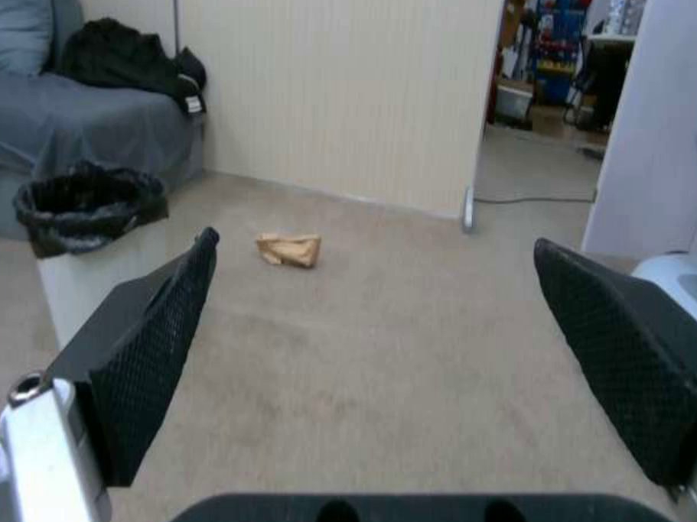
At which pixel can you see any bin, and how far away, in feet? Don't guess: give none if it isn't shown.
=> (x=89, y=235), 2ft
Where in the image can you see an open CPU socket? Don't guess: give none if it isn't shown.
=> none
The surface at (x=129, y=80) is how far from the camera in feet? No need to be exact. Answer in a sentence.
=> I'd estimate 5ft.
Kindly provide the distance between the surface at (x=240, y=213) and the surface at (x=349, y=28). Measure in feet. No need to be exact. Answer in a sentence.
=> I get 2ft.
